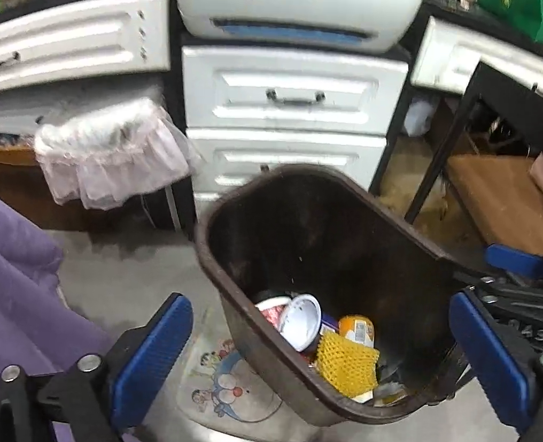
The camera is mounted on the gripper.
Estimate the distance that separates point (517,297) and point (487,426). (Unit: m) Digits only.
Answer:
0.854
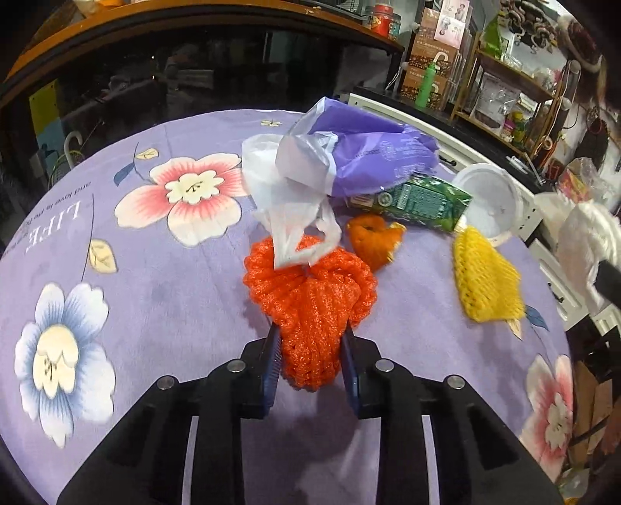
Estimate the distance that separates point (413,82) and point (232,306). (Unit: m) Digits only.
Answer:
1.061
